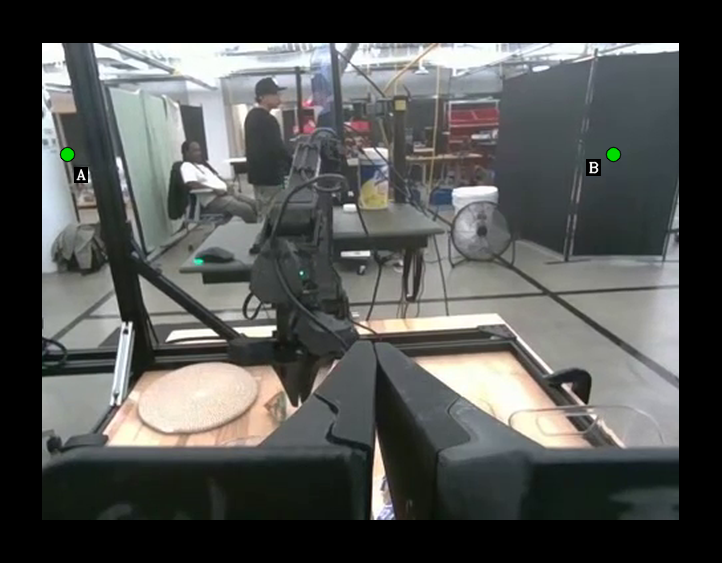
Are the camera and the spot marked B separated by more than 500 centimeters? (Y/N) N
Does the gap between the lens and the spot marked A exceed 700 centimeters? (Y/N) N
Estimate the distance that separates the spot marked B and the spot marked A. about 496 centimeters
